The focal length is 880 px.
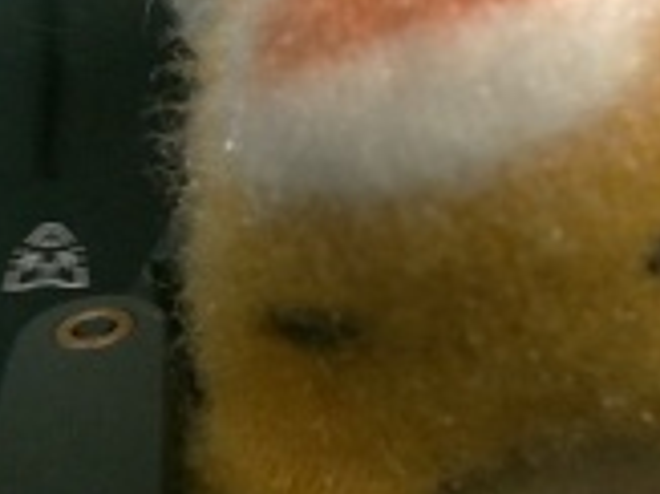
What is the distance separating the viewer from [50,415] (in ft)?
0.235

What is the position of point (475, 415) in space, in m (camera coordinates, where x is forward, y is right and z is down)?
(0.061, 0.010, 0.012)

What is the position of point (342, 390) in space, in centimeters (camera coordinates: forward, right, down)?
(6.3, 0.1, 1.0)

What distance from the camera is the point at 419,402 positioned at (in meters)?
0.062

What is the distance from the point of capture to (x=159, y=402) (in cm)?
7.2

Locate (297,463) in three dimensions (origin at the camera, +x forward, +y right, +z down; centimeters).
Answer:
(6.4, -0.2, 1.5)

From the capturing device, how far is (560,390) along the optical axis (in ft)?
0.194

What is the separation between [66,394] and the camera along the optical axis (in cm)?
7.4

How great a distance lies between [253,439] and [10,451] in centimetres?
1.8

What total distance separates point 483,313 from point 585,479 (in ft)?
0.057

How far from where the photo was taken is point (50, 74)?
7.96 inches

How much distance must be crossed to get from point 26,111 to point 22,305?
45 millimetres

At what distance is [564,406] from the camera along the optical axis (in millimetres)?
60

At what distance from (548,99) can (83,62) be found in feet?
0.552

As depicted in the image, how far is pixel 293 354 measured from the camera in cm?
6.3

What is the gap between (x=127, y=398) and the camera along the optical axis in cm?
7.3

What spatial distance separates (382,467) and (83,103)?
0.154 metres
